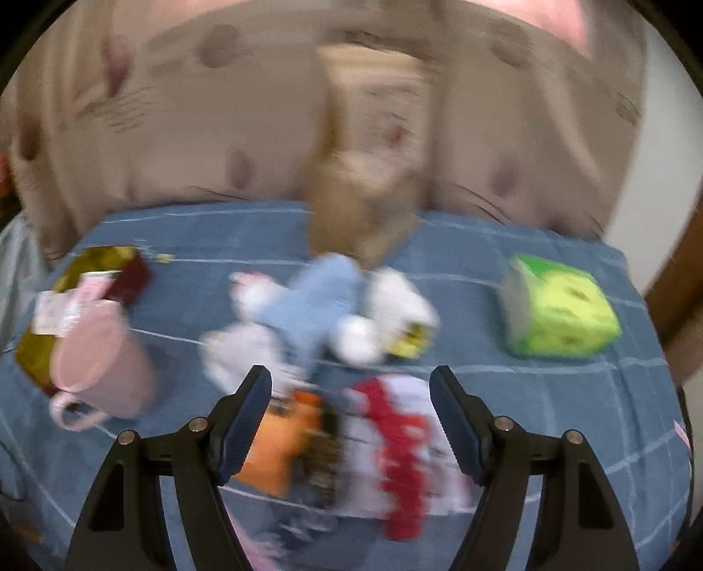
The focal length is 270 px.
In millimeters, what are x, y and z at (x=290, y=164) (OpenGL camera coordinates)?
(-97, 216, -391)

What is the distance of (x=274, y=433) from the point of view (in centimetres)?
14.1

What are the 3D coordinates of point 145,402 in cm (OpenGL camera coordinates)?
(-17.2, -8.7, -16.6)

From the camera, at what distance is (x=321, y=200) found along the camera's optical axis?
270 mm

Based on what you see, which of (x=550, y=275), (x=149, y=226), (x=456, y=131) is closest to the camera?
(x=550, y=275)

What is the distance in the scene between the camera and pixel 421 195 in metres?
0.335

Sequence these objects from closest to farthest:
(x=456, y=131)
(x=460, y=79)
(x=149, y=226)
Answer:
1. (x=460, y=79)
2. (x=456, y=131)
3. (x=149, y=226)

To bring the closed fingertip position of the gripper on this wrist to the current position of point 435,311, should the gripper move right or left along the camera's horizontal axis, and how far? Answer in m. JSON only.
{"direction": "right", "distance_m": 0.085}

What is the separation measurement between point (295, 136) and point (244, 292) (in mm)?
278

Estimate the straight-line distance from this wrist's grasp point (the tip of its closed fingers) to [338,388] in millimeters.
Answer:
89

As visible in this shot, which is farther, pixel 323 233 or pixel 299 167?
pixel 299 167

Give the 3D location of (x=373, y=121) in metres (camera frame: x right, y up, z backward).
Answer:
(0.020, 0.155, -0.200)

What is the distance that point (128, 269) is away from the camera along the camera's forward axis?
0.827 feet

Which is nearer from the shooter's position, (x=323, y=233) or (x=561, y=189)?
(x=323, y=233)

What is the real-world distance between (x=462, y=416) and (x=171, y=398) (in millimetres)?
232

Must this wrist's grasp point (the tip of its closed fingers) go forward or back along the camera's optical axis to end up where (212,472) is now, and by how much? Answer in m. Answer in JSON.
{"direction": "back", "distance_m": 0.072}

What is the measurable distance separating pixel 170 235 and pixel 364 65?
38.0cm

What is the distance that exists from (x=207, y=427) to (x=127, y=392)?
0.484 feet

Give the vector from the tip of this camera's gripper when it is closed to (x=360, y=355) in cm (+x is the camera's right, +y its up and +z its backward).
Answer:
(0.6, -0.6, -7.0)

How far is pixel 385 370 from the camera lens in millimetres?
221

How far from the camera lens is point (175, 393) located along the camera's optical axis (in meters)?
0.194

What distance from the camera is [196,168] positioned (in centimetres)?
39.1

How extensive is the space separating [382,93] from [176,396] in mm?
326

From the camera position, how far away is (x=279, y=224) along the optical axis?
0.371 meters

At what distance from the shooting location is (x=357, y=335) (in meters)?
0.206

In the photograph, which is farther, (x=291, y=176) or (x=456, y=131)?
(x=291, y=176)

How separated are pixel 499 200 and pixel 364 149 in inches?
12.42
